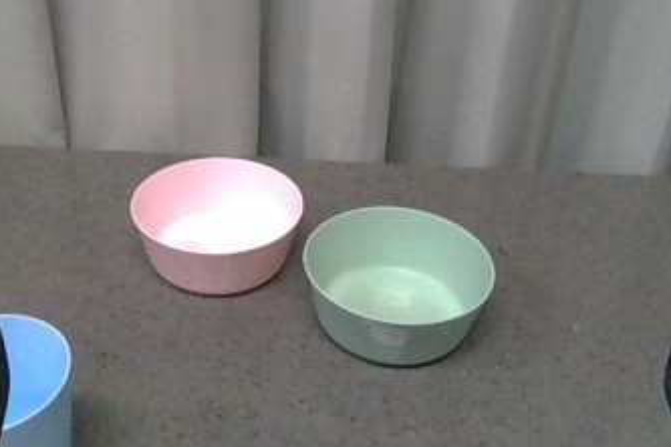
### How much is the width of the pink round bowl at (216, 218)?
a) 17.4 cm b) 41.6 cm c) 11.3 cm d) 26.9 cm
c

### From the camera, how far is the pale green round bowl at (399, 274)?
a) 109.0 cm b) 422.2 cm c) 55.4 cm d) 214.5 cm
c

### Check whether the width of the pale green round bowl at (399, 274) is under 6 cm.
a) No b) Yes
a

